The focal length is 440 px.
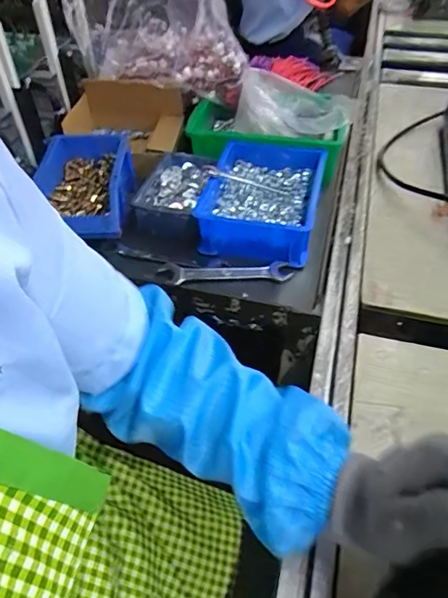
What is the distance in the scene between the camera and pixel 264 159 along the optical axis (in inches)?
26.67

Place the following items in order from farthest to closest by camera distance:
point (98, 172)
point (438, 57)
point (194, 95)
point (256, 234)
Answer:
point (438, 57) → point (194, 95) → point (98, 172) → point (256, 234)

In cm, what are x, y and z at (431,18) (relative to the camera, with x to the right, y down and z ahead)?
(57.8, -78.0, 121.8)

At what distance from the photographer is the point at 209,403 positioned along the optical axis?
326 mm

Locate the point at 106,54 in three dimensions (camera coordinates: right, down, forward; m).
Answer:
(-0.210, -0.434, 0.779)

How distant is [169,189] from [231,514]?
1.409ft

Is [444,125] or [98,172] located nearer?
[98,172]

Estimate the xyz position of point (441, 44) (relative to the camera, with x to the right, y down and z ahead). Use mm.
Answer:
(585, -682, 1175)

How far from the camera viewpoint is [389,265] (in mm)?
556

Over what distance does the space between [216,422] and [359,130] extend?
2.345 ft

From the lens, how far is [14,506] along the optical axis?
8.23 inches

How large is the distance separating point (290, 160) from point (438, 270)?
10.56 inches

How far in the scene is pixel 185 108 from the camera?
30.07 inches

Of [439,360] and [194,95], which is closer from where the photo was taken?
[439,360]

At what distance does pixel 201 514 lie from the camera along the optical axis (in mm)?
485

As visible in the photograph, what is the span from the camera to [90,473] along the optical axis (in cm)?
25.4

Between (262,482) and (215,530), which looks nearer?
(262,482)

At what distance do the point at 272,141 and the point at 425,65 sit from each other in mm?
756

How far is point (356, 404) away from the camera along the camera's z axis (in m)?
0.43

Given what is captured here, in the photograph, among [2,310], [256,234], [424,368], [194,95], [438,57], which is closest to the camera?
[2,310]

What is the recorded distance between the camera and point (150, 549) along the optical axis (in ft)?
1.38

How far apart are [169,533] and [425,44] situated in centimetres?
133.2

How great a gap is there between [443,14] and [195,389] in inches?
53.68
